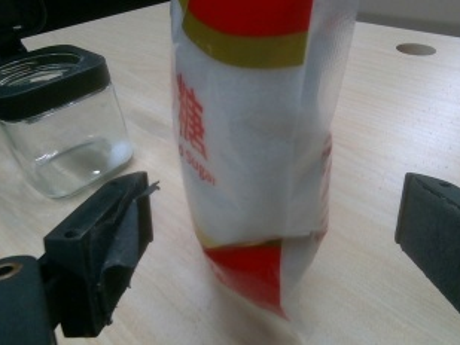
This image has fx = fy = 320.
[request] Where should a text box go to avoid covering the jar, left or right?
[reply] Right
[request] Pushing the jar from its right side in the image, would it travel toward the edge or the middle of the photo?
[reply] The edge
